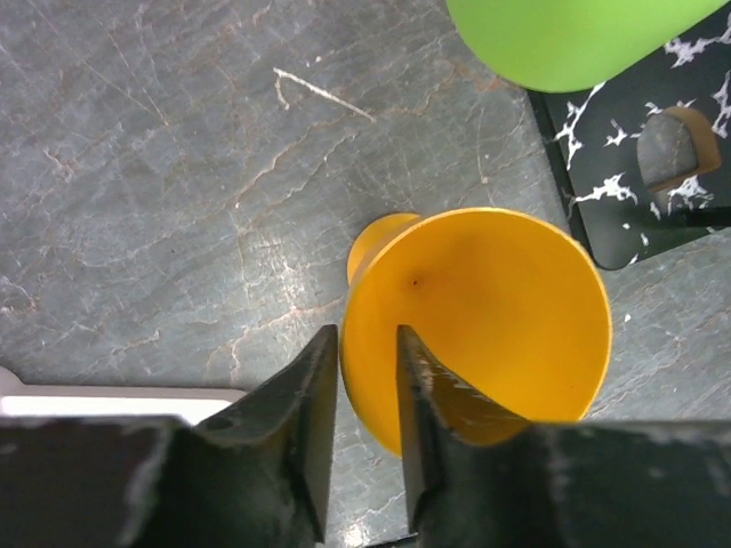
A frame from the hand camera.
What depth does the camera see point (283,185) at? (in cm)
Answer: 28.3
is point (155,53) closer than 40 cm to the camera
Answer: Yes
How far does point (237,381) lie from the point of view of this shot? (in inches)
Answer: 11.8
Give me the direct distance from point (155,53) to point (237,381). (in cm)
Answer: 21.3
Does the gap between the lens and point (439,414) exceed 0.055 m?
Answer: Yes
